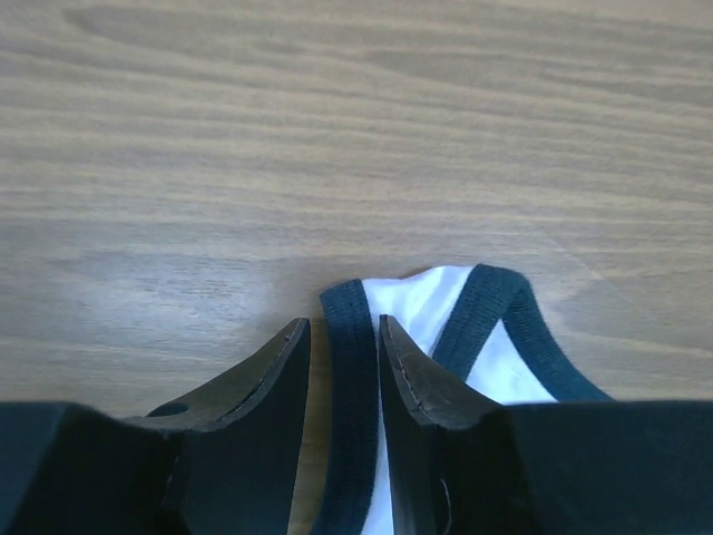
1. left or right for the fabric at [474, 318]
right
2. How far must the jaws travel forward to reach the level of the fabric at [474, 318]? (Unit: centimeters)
1.1
